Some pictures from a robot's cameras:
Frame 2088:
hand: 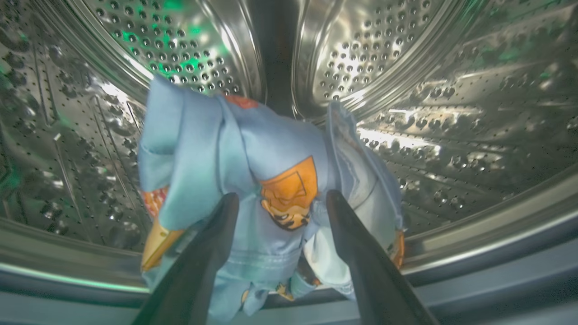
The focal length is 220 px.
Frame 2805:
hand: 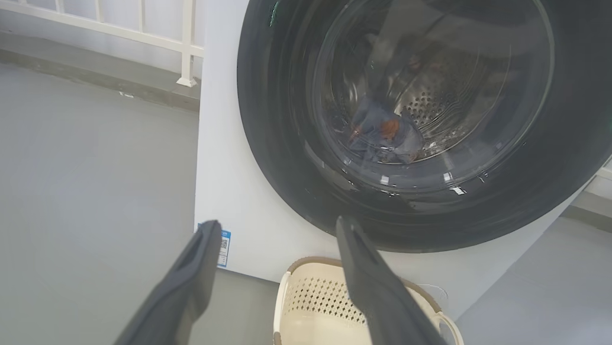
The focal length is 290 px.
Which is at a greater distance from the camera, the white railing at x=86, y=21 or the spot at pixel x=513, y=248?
The white railing at x=86, y=21
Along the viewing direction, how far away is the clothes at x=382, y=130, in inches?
22.0 inches
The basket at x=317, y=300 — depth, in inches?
23.0 inches
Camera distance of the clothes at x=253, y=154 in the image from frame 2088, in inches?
3.9 inches
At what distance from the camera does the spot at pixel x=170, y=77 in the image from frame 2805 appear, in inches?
52.0 inches
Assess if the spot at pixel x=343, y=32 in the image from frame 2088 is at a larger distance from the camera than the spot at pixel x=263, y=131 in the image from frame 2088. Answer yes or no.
Yes
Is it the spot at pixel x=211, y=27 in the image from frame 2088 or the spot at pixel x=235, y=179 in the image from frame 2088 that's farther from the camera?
The spot at pixel x=211, y=27 in the image from frame 2088
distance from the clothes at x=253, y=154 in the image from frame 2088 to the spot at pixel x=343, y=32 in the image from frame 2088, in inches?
9.9 inches
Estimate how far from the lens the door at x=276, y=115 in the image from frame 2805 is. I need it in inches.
15.8 inches
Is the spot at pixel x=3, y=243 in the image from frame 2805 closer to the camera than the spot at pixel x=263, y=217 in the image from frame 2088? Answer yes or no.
No
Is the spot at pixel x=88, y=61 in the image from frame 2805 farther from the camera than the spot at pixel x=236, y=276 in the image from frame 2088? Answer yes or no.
Yes
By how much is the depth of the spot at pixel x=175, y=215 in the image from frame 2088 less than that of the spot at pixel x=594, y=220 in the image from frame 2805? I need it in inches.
49.2 inches
